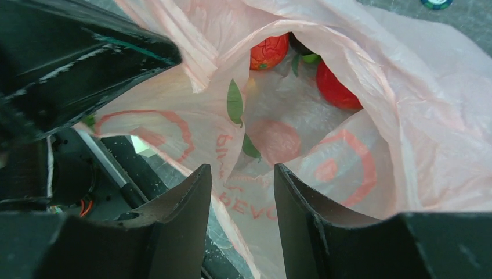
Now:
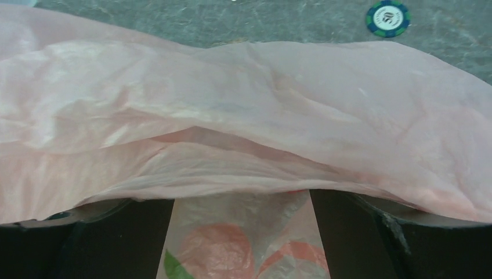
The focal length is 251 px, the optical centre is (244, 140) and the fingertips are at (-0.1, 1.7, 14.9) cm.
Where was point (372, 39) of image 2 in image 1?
[422, 10]
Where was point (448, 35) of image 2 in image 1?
[478, 16]
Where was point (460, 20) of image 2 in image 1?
[489, 7]
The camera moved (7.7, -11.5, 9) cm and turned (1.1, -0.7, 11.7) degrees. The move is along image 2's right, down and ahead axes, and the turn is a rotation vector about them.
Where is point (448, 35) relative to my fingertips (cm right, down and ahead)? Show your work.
In image 1: (478, 16)
Lens distortion: small
Without the rotation = (478, 16) rotated by (-1.1, 0.7, -11.7) degrees = (451, -24)
Shift in y = -24 - 35 = -59 px
Pixels from centre = -24 - 140 = -164 px
Depth = (focal length * move down - pixels from centre * move ahead) / shift = (251 * (-11.5) - (-164) * 9) / (-59) = (-2886.5 - (-1476)) / (-59) = -1410.5 / (-59) = 23.9 cm
Right of the camera ≈ 19.6 cm
Down from the camera ≈ -10.1 cm
From the fingertips = (right, down, depth) - fingertips = (19.6, -10.1, 23.9) - (-0.1, 1.7, 14.9) = (19.7, -11.8, 9.0) cm
Between the fingers? no
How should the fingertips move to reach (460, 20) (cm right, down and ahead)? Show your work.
In image 1: (489, 7)
Lens distortion: small
Without the rotation = (489, 7) rotated by (-1.1, 0.7, -11.7) degrees = (460, -35)
Shift in y = -35 - 20 = -55 px
Pixels from centre = -35 - 140 = -175 px
Depth = (focal length * move down - pixels from centre * move ahead) / shift = (251 * (-11.5) - (-175) * 9) / (-55) = (-2886.5 - (-1575)) / (-55) = -1311.5 / (-55) = 23.8 cm
Right of the camera ≈ 20.7 cm
Down from the camera ≈ -11.5 cm
From the fingertips = (right, down, depth) - fingertips = (20.7, -11.5, 23.8) - (-0.1, 1.7, 14.9) = (20.8, -13.2, 8.9) cm
Between the fingers? no
